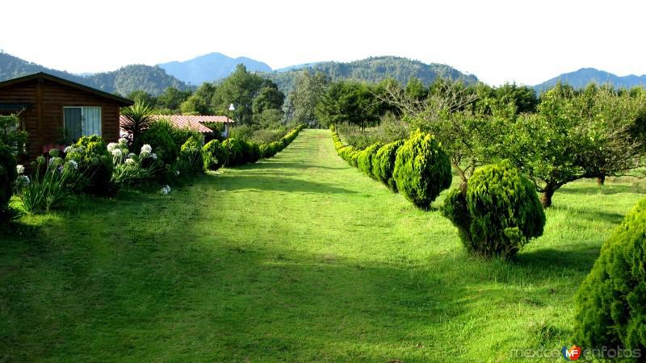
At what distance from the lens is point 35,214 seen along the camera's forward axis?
27.0 ft

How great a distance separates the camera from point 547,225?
8.84m

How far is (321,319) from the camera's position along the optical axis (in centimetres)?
509

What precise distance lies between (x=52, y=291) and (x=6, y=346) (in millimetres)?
1289

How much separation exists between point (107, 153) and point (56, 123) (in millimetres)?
5730

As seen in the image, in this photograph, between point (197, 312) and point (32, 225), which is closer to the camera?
point (197, 312)

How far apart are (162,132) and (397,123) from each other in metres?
13.9

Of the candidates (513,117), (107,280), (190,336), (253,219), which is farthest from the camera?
(513,117)

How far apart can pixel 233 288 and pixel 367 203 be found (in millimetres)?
7179

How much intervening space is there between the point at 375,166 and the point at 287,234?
7.10 metres

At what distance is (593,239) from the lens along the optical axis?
785cm

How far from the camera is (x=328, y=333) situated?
15.5 feet

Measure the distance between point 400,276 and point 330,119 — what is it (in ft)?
185

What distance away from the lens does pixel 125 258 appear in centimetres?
675

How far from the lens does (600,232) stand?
8.24 metres

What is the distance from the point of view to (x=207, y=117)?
5231 cm

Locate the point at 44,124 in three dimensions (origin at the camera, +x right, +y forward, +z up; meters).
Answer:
(-8.15, 14.85, 1.66)

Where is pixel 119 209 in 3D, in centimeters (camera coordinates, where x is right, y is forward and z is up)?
(-385, 964, -53)

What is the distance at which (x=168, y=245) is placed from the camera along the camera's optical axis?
7.54 metres

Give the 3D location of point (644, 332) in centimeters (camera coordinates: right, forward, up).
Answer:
(206, 326, -97)

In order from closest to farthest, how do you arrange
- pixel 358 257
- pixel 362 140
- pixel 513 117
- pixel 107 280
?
pixel 107 280 → pixel 358 257 → pixel 513 117 → pixel 362 140

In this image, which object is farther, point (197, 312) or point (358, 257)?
point (358, 257)

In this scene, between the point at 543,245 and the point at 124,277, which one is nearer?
the point at 124,277
